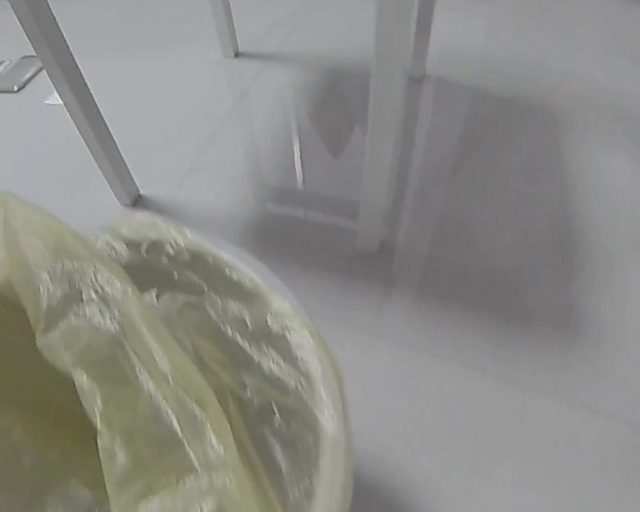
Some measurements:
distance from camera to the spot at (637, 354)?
419mm
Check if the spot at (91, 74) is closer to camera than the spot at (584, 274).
no
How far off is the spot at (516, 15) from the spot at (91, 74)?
892mm
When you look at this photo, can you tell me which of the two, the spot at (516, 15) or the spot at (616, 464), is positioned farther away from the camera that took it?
the spot at (516, 15)
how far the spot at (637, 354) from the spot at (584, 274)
112mm
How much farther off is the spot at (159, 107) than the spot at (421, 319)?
238mm
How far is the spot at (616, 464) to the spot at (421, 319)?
254mm
